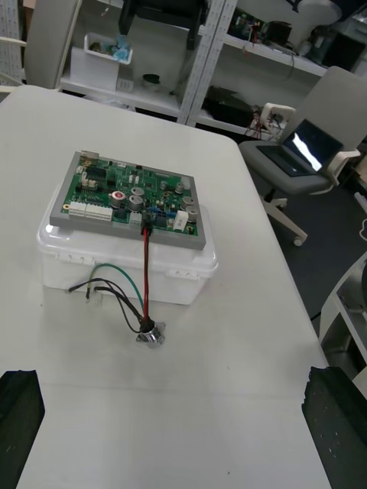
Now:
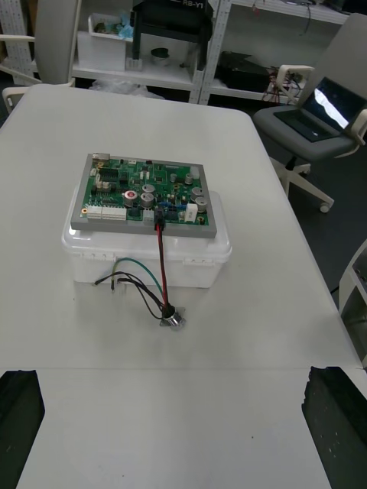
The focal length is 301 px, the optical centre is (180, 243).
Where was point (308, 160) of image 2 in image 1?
[286, 194]
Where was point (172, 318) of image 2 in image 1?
[150, 333]
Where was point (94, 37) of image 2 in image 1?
[88, 55]
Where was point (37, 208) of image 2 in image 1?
[10, 206]
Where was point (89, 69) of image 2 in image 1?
[80, 84]
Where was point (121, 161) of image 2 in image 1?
[110, 163]
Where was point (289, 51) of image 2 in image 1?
[272, 93]
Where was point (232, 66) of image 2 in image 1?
[219, 99]
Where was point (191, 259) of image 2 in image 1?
[176, 270]
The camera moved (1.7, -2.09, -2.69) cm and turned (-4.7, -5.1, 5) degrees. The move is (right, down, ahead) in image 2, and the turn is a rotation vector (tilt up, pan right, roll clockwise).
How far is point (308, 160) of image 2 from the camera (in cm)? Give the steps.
In image 1: (286, 194)
Lens distortion: small
Without the rotation = (286, 194) rotated by (4.7, 5.1, -5) degrees = (313, 155)
Shift in x = 313 - 308 = 5 px, too small to triangulate
Depth by eye ≈ 153.9 cm
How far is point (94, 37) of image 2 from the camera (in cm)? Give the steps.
In image 1: (88, 55)
Lens distortion: small
Without the rotation = (88, 55) rotated by (4.7, 5.1, -5) degrees = (95, 32)
Shift in y = 32 - 37 = -5 px, too small to triangulate
Depth by eye ≈ 241.8 cm
